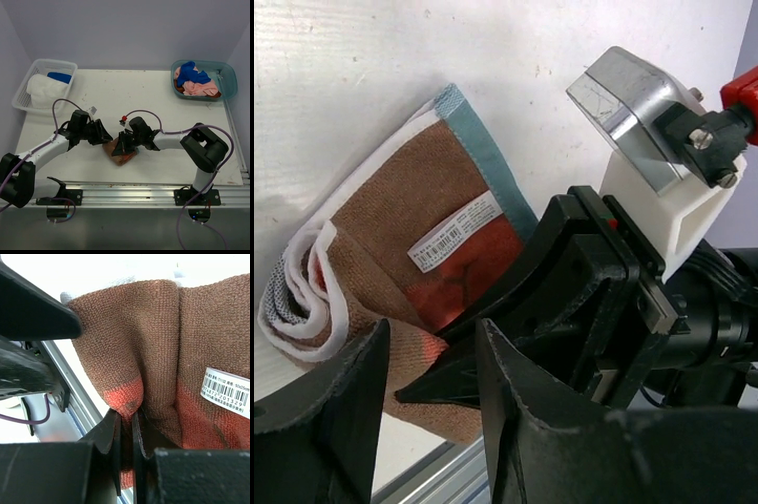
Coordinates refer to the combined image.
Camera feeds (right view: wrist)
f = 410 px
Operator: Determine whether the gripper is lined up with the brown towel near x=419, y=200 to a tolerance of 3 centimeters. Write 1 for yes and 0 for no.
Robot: 1
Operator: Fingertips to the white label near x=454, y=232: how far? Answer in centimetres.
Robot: 8.9 centimeters away.
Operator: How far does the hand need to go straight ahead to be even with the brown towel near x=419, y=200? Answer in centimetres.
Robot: Roughly 8.5 centimeters ahead of the tips.
